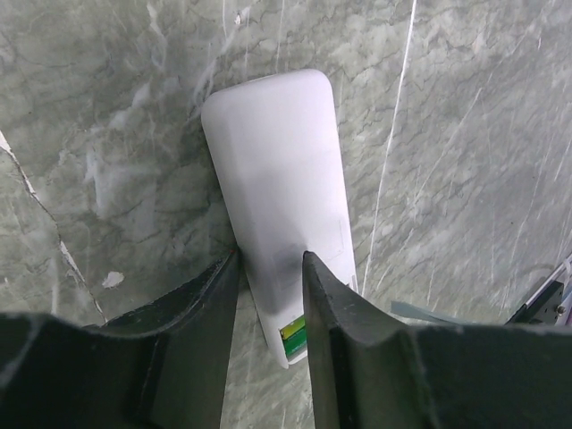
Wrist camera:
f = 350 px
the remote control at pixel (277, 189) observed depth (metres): 0.136
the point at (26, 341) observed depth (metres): 0.033
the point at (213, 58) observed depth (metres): 0.126
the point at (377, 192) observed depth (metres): 0.198
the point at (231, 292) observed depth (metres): 0.127
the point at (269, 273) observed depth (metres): 0.148
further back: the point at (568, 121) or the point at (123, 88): point at (568, 121)
